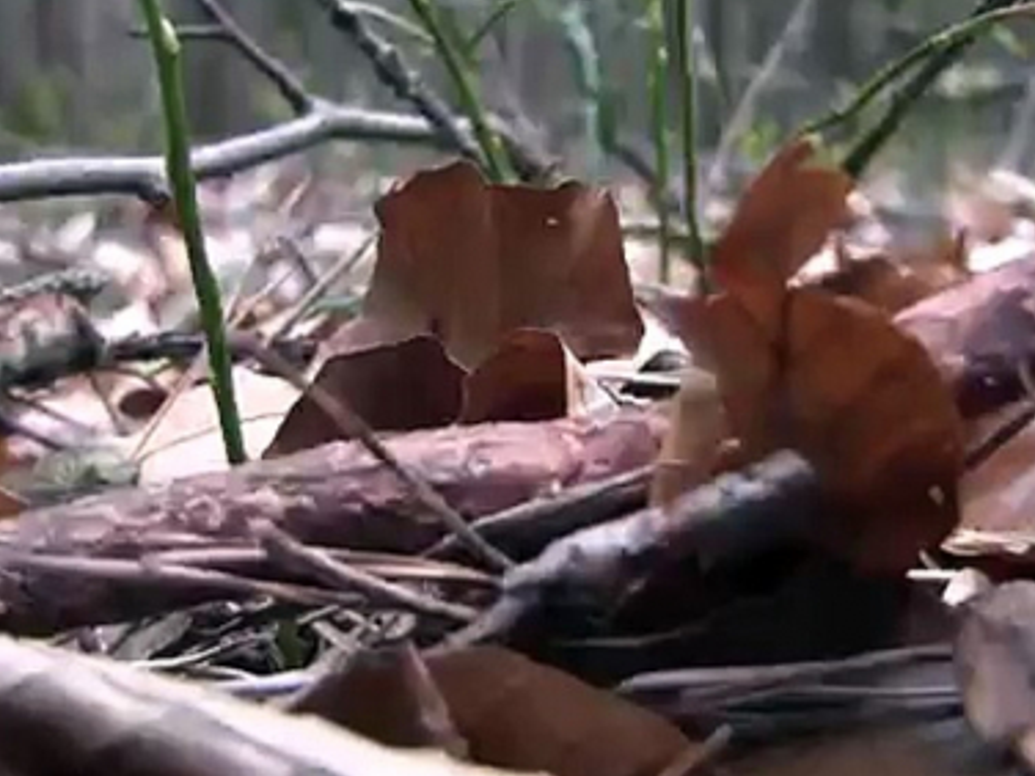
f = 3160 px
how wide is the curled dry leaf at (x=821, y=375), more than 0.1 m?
No

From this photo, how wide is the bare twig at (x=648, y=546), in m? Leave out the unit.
0.009

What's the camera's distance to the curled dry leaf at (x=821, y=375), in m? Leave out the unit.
0.535

